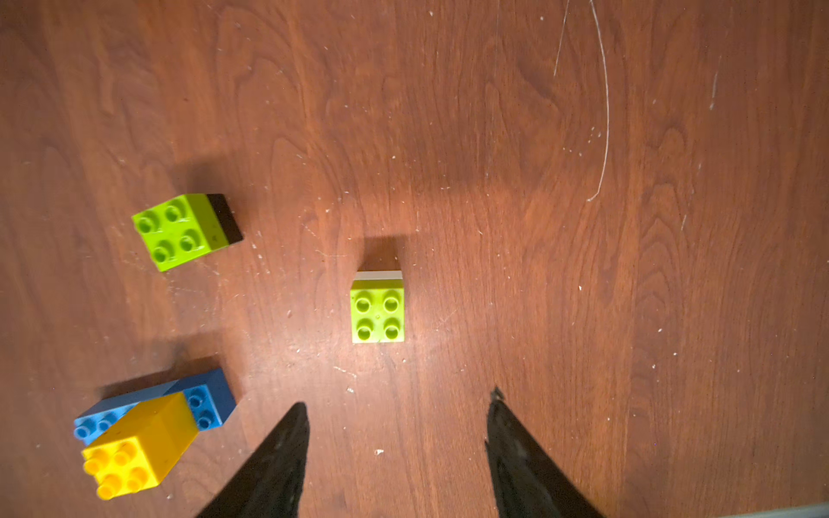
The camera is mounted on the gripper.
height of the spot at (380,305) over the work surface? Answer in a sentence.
Its height is 50 millimeters.

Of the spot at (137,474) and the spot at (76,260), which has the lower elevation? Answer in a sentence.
It's the spot at (76,260).

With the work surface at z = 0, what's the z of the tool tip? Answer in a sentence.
The tips are 137 millimeters up.

